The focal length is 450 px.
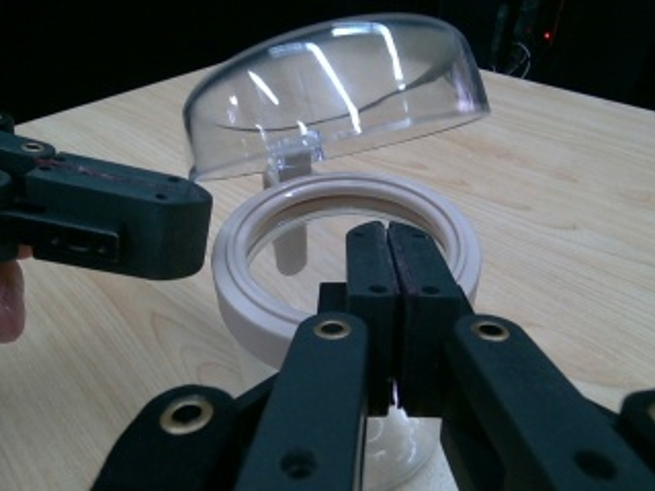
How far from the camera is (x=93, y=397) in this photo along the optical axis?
0.201 metres

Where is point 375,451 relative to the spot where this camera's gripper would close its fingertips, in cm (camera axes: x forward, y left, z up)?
(6.3, -0.5, -7.3)

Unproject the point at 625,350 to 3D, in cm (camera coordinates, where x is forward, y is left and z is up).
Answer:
(20.5, -14.3, -5.1)

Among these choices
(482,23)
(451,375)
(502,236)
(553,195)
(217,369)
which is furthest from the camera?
(482,23)

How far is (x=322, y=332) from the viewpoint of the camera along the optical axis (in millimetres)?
74

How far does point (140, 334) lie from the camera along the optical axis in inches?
8.98

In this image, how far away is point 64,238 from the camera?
0.103 m

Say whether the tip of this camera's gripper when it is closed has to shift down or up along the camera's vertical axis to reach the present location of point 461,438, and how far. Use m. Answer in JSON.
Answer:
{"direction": "down", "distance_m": 0.022}

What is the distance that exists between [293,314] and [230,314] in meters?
0.033

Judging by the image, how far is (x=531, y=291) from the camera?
9.39 inches

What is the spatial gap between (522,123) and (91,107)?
16.96 inches

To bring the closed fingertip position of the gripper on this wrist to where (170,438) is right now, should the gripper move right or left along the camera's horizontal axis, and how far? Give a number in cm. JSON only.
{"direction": "left", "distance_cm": 3.2}

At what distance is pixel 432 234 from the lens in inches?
5.49

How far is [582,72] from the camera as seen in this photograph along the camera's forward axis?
1469mm

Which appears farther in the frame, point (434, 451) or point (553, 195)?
point (553, 195)

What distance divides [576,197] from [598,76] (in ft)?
4.632

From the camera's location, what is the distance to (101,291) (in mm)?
254

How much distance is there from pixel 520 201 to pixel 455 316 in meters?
0.257

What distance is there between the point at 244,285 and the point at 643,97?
1.668m

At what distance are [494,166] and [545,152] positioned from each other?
5.2 cm

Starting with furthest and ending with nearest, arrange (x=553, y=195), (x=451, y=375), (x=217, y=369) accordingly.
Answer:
(x=553, y=195) → (x=217, y=369) → (x=451, y=375)

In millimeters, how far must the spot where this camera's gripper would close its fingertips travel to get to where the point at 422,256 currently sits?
21

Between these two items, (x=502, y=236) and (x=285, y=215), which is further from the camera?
(x=502, y=236)

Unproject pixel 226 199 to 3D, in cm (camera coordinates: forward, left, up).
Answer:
(32.3, 7.2, 3.3)

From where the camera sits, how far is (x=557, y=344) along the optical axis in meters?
0.210

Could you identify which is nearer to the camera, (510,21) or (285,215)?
(285,215)

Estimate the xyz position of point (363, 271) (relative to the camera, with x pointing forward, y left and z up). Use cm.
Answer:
(8.9, -0.7, -0.5)
